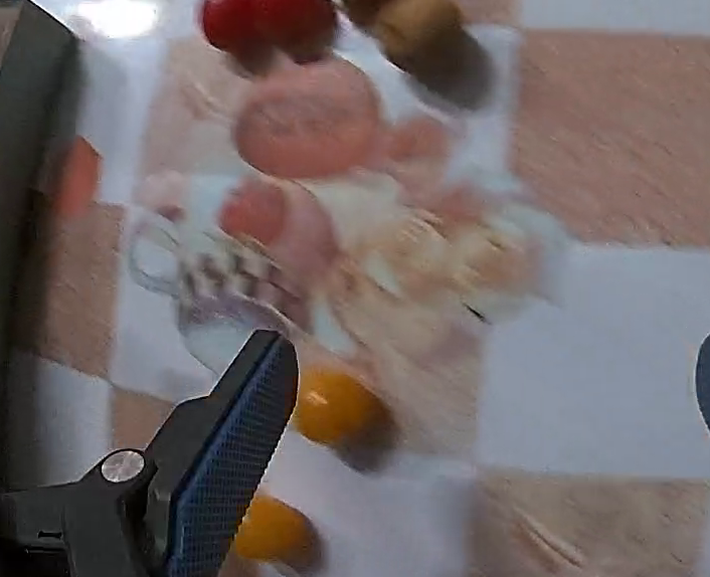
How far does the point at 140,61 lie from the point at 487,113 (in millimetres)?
138

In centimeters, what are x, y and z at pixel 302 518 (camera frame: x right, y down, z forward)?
(-1.9, 7.0, 18.1)

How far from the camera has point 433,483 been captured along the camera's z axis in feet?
0.562

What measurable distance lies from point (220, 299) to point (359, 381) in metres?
0.057

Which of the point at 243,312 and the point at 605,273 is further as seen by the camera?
the point at 243,312

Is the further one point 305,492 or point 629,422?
point 305,492

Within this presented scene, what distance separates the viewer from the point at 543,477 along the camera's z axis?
160mm

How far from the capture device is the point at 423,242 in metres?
0.175

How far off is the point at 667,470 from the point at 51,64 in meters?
0.267

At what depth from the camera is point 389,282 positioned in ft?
0.585

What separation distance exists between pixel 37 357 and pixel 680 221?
238 mm

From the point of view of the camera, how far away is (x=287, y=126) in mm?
194

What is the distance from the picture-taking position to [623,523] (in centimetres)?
15.2

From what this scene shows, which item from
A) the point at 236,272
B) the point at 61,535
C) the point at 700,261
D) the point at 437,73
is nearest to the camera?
the point at 61,535

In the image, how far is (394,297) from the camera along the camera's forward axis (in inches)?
6.99

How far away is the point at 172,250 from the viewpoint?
0.679 ft

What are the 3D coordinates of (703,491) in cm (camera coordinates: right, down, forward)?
(9.0, 6.0, 14.4)

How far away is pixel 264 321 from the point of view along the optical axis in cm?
19.2

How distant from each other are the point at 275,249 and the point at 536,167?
0.273 ft

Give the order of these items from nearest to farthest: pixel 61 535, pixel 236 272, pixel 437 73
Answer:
pixel 61 535 → pixel 437 73 → pixel 236 272

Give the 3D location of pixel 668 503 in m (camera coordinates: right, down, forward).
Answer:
(0.081, 0.062, 0.147)

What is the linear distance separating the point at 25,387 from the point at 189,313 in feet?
0.317

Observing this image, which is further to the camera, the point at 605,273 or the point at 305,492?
the point at 305,492
